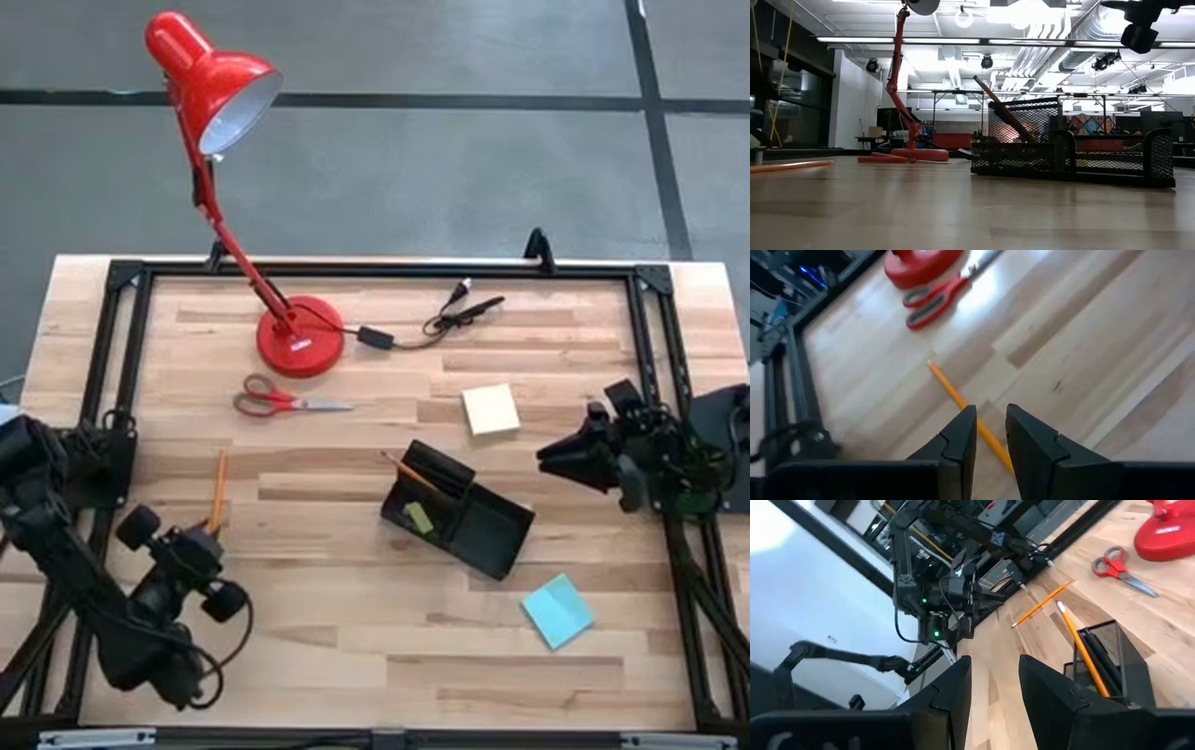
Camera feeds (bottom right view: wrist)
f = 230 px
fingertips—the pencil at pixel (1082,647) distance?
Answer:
Around 206 mm to the pencil at pixel (1082,647).
